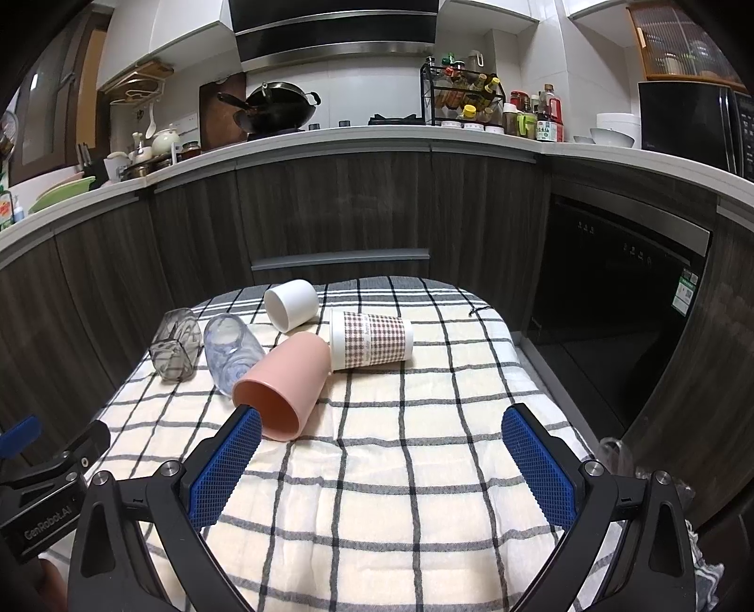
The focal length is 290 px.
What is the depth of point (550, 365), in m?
0.868
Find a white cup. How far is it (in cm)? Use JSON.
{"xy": [291, 302], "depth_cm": 38.7}
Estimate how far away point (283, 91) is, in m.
0.711
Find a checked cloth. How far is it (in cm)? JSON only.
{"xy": [399, 502], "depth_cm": 19.6}
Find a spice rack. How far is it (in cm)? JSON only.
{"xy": [433, 116], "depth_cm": 94.7}
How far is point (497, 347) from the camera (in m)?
0.367
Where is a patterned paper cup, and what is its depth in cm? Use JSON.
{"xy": [359, 338], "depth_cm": 30.9}
